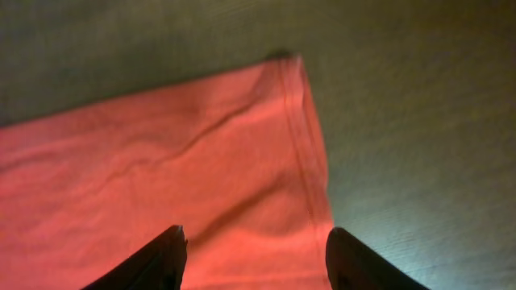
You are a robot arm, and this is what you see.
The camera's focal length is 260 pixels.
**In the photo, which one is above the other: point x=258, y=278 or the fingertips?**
The fingertips.

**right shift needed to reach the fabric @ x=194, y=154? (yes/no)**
No.

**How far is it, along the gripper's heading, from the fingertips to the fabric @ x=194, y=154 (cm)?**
About 11.5 cm.

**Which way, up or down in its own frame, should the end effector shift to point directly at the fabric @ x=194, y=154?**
Down.

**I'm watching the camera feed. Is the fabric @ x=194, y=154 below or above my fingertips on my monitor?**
Above.

